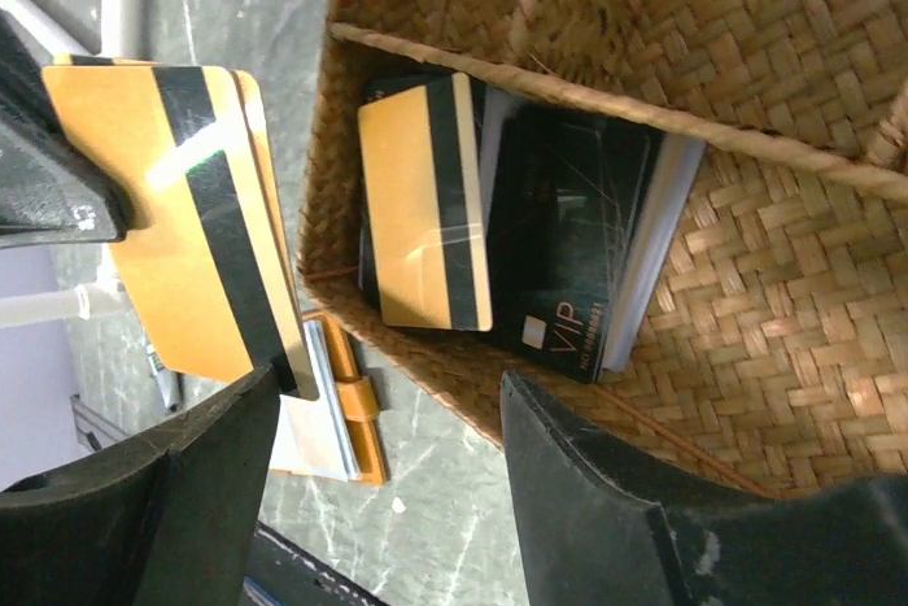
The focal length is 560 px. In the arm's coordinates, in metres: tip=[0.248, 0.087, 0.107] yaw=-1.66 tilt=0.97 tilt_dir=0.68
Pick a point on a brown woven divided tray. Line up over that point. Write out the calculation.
Brown woven divided tray: pixel (778, 392)
Where the gripper would land: (553, 324)
Gap right in the picture: about 0.068 m
Gap up in the picture: about -0.011 m
Picture right, in the arm's axes = (cos(yaw), sin(yaw)) = (cos(-1.66), sin(-1.66)) = (-0.089, -0.996)
Picture up, in the arm's axes = (-sin(yaw), cos(yaw)) = (0.996, -0.089)
Move = gap right * picture right + gap up * picture up = 0.068 * (-0.089, -0.996) + (-0.011) * (0.996, -0.089) = (-0.017, -0.067) m
Goal = tip + move = (0.248, 0.087) + (-0.017, -0.067) = (0.231, 0.020) m
Length of the move = sqrt((-0.017)^2 + (-0.067)^2) = 0.069 m
Lined up already (within 0.02 m)? 0.069 >= 0.02, so no
